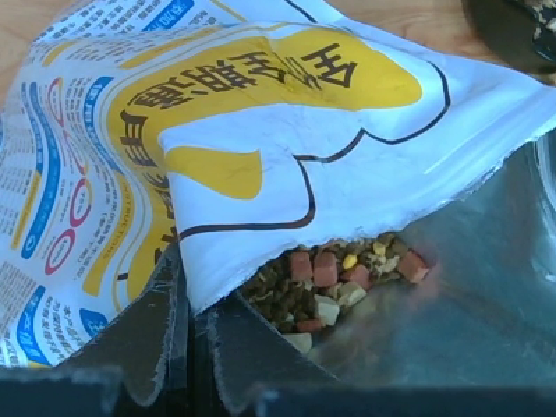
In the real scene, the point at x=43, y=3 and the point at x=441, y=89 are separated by 12.8 inches, point to point.
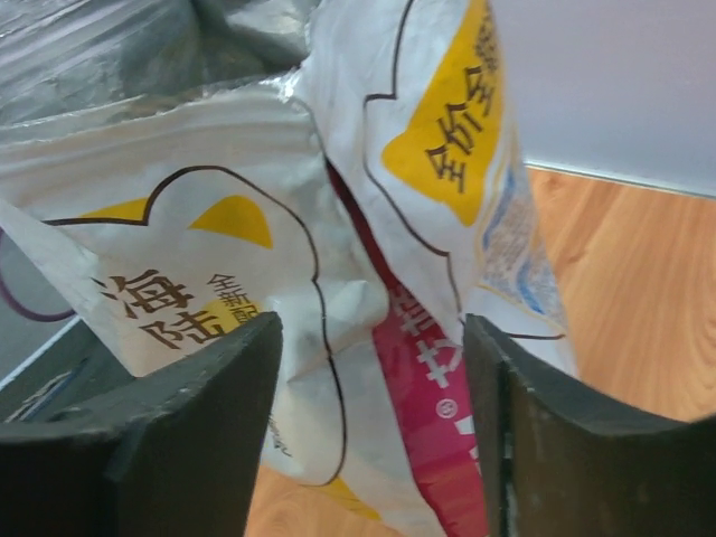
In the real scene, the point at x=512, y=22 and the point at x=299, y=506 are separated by 19.3 inches, point to point.
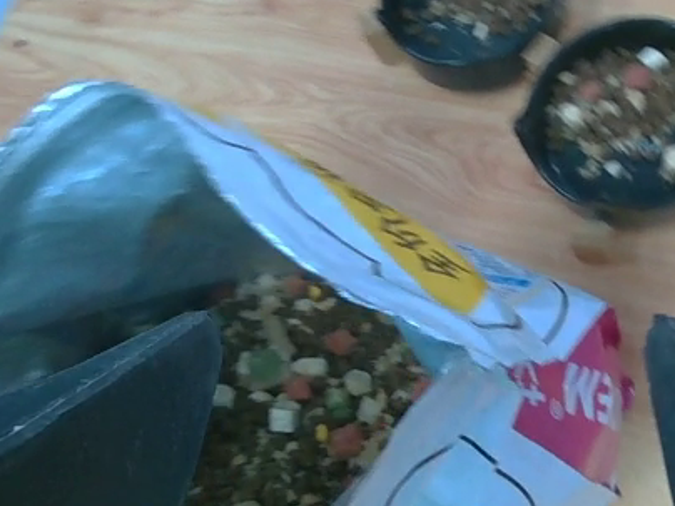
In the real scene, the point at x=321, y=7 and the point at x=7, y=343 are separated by 15.5 inches, point to point.
